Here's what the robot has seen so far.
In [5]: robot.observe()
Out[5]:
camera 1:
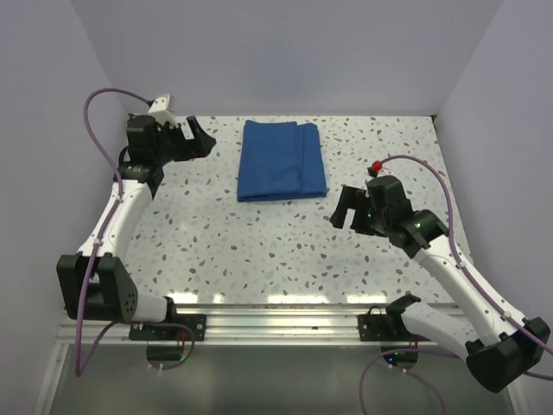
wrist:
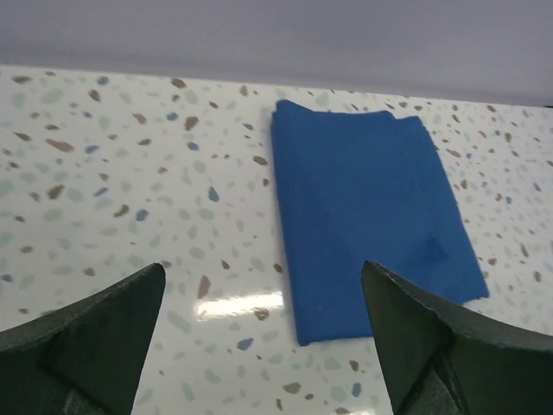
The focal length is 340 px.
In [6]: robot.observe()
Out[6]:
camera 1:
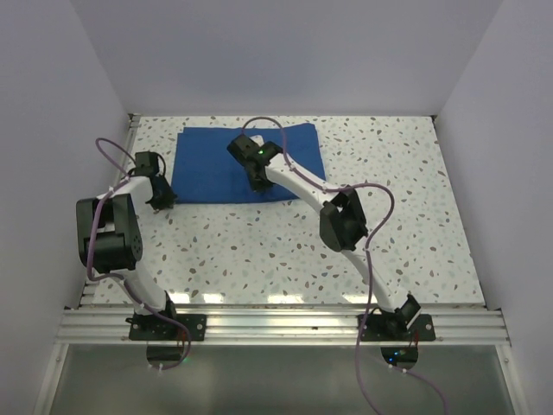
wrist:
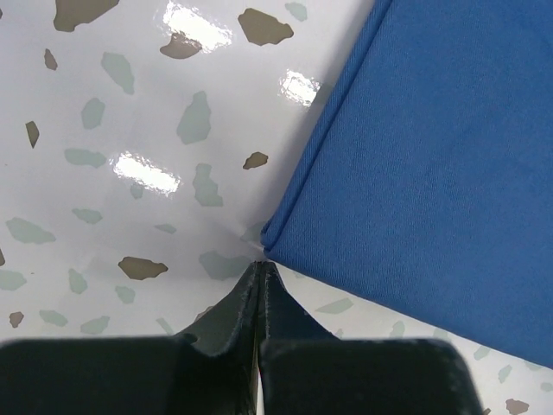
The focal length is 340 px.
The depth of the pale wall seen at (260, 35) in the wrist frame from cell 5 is 0.453 m.
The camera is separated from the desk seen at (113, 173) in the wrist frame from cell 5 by 0.402 m.
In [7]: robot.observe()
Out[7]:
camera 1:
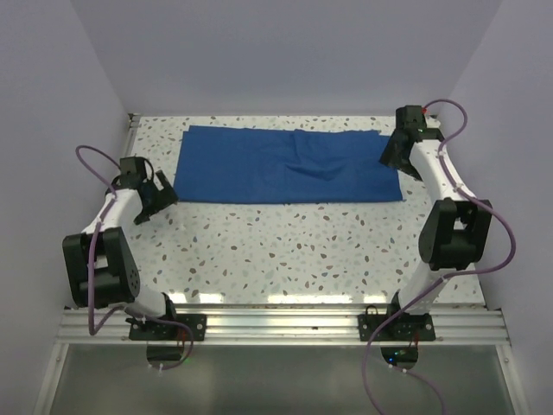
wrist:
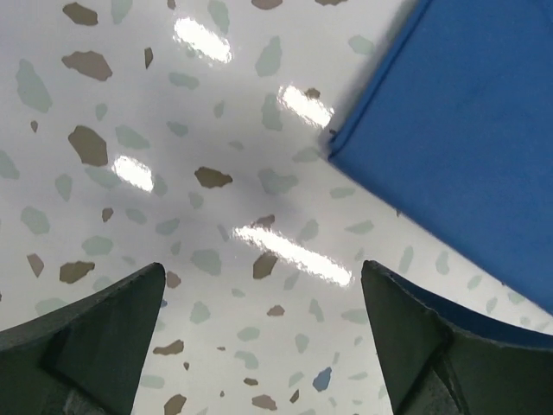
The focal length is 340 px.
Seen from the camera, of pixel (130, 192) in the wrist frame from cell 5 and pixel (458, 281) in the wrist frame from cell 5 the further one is pixel (458, 281) in the wrist frame from cell 5.
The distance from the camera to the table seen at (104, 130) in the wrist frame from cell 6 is 0.122 m.
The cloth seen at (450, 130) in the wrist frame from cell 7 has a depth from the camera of 0.188 m.
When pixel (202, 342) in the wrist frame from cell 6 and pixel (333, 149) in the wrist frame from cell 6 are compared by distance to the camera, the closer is pixel (202, 342) in the wrist frame from cell 6.
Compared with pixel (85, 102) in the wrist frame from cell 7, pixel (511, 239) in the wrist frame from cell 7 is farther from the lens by 0.057 m.
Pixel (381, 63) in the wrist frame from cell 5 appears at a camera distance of 0.542 m.
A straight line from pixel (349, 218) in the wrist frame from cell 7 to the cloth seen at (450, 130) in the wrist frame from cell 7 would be 0.075 m long.
